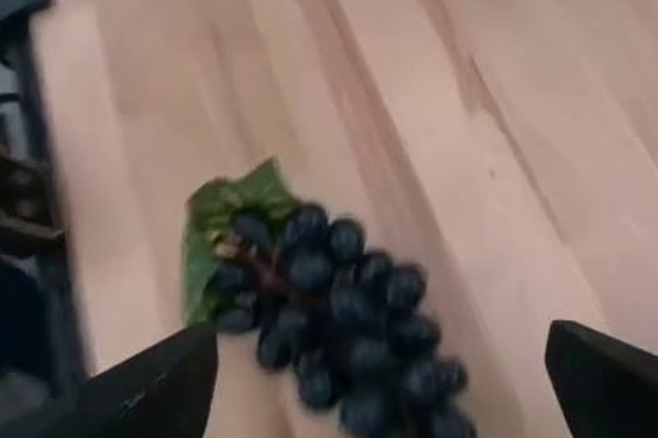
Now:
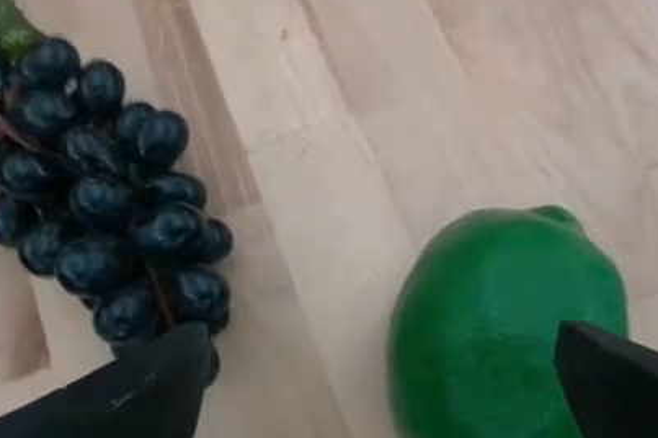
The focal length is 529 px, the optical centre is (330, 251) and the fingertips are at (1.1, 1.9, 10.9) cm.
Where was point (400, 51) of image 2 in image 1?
[610, 183]
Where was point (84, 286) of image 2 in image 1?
[365, 433]
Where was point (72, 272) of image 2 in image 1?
[353, 420]
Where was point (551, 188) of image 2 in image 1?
out of view
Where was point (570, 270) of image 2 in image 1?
out of view
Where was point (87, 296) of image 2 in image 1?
[361, 437]
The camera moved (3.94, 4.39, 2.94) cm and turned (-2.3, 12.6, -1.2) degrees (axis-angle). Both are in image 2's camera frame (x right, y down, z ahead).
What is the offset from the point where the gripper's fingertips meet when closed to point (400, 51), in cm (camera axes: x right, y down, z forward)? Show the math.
In image 1: (610, 183)
Lens distortion: small
Corrected for the turn = (610, 183) rotated by (2.3, -12.6, 1.2) degrees = (477, 172)
Shift in y = 172 - 51 = 121 px
Pixels from centre = 172 - 251 = -79 px
Depth = (focal length * move down - pixels from centre * move ahead) / shift = (529 * 4.39 - (-79) * 2.94) / 121 = (2322.31 - (-232.26)) / 121 = 2554.57 / 121 = 21.1 cm
Right of the camera = (x - centre x) * depth / focal length = (400 - 330) * 21.1 / 529 = 2.8 cm
Down from the camera = (y - centre y) * depth / focal length = (51 - 251) * 21.1 / 529 = -8.0 cm
Offset = (right, down, depth) - fingertips = (2.8, -8.0, 21.1) - (1.1, 1.9, 10.9) = (1.7, -9.9, 10.2) cm
If I closed now, would that point be between the fingertips? no
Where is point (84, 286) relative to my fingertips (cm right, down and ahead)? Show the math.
In image 1: (365, 433)
Lens distortion: small
Corrected for the turn = (365, 433) rotated by (2.3, -12.6, 1.2) degrees = (245, 411)
Shift in x = 245 - 84 = 161 px
Pixels from centre = 245 - 330 = -85 px
Depth = (focal length * move right - pixels from centre * move ahead) / shift = (529 * 3.94 - (-85) * 2.94) / 161 = (2084.26 - (-249.9)) / 161 = 2334.16 / 161 = 14.5 cm
Right of the camera = (x - centre x) * depth / focal length = (84 - 330) * 14.5 / 529 = -6.7 cm
Down from the camera = (y - centre y) * depth / focal length = (286 - 251) * 14.5 / 529 = 1.0 cm
Offset = (right, down, depth) - fingertips = (-6.7, 1.0, 14.5) - (1.1, 1.9, 10.9) = (-7.8, -0.9, 3.6) cm
If I closed now, would that point be between the fingertips? no
